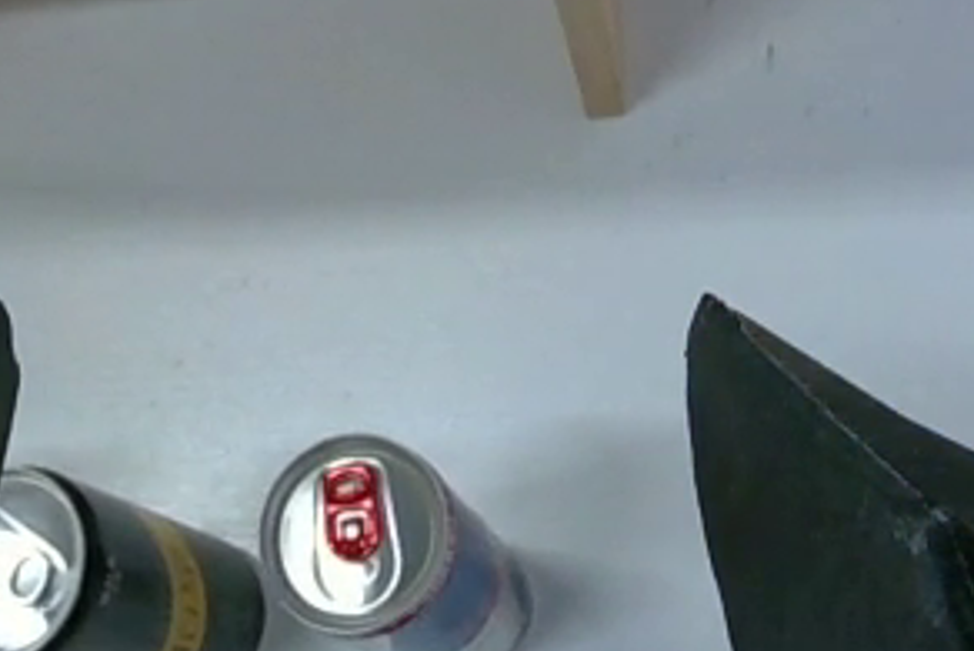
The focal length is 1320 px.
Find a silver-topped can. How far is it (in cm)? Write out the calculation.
Pixel: (375, 552)
Endpoints: (357, 643), (441, 475)
Span in the image = sqrt((441 - 357)^2 + (643 - 475)^2) = 188 px
True span: about 4.6 cm
Distance from the camera = focal length * true span / span in the image = 1320 * 4.6 / 188 = 32.3 cm
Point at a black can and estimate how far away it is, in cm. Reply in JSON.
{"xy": [91, 589], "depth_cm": 34.4}
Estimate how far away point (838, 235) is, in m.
0.475
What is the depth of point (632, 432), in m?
0.464
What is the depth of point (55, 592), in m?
0.340
